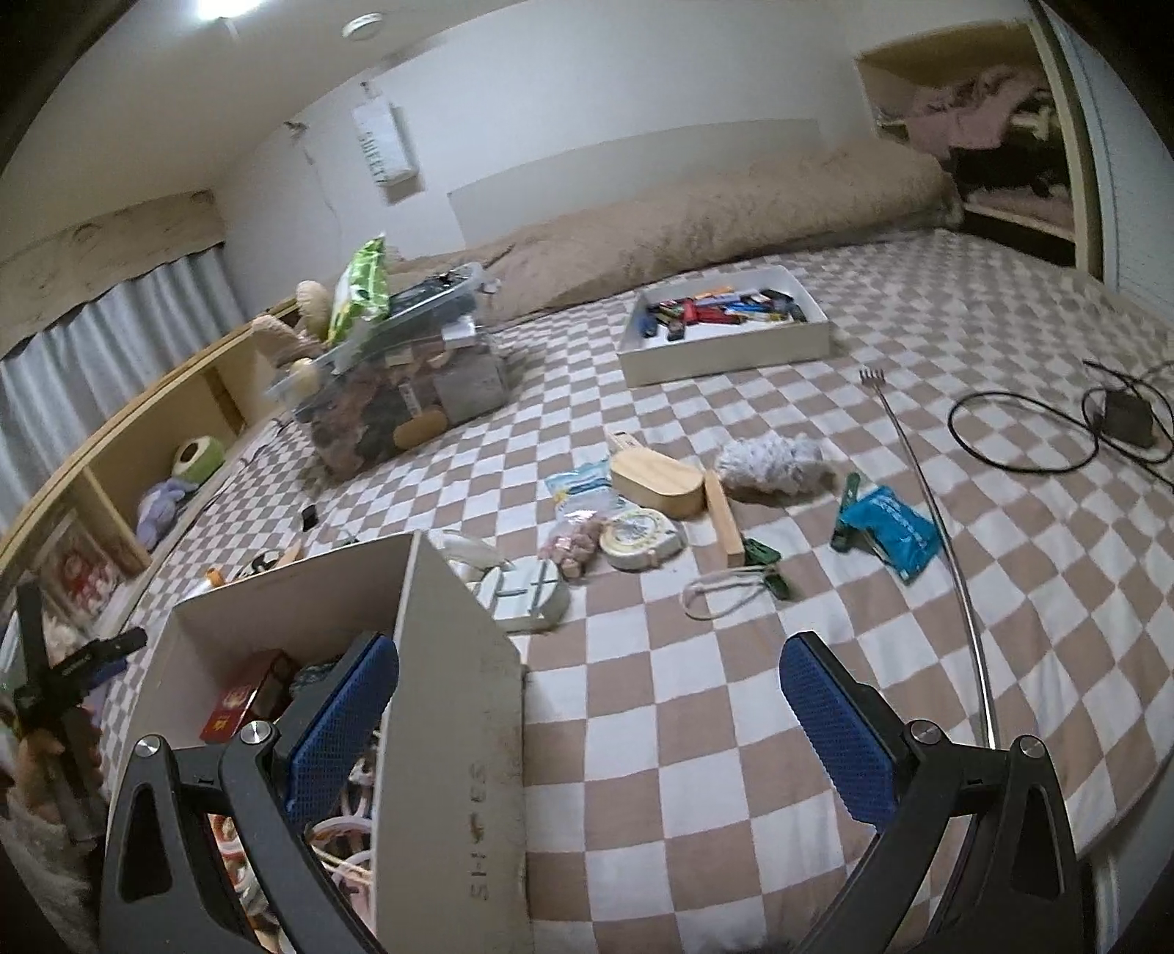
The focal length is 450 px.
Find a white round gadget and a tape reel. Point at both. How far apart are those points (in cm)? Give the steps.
White round gadget: at (525, 595), depth ≈ 30.9 cm
Tape reel: at (639, 540), depth ≈ 32.0 cm
Difference across the image ≈ 8.8 cm
Depth difference = 32.0 - 30.9 = 1.1 cm
Straight-line distance = √(difference across the image² + depth difference²) = √(8.8² + 1.1²) = 8.9 cm
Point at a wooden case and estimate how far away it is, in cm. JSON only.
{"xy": [657, 481], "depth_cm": 35.1}
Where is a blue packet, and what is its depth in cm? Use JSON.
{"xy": [892, 529], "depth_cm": 24.1}
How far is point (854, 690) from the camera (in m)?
0.078
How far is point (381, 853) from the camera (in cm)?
9.6
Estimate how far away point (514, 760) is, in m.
0.211
